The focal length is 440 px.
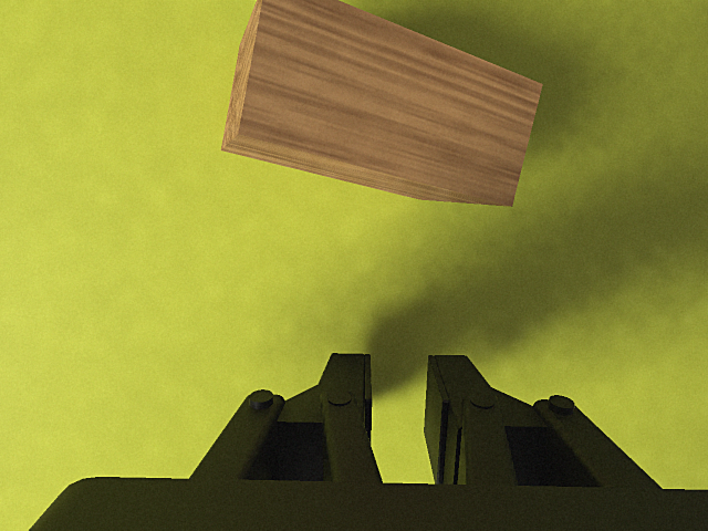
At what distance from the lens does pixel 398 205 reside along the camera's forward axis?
117 mm

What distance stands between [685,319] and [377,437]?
0.13 m

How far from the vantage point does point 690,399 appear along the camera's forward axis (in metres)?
0.17

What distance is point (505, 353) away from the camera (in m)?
0.14

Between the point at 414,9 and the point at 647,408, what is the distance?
16.2 cm

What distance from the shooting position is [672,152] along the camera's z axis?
14.8 cm

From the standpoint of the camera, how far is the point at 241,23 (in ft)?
0.32

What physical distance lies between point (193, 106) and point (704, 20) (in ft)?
0.53

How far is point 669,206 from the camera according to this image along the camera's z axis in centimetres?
15.2

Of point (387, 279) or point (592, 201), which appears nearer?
point (387, 279)

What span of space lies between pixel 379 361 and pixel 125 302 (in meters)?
0.07

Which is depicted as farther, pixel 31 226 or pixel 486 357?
pixel 486 357

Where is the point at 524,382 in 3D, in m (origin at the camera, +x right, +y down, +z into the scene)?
(0.055, 0.038, 0.143)

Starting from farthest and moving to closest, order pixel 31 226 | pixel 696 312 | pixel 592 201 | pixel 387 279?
pixel 696 312 → pixel 592 201 → pixel 387 279 → pixel 31 226

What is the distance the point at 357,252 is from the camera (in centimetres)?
11.5

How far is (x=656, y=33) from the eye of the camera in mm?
137

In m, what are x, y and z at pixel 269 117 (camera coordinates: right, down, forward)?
(-0.013, -0.022, 0.067)
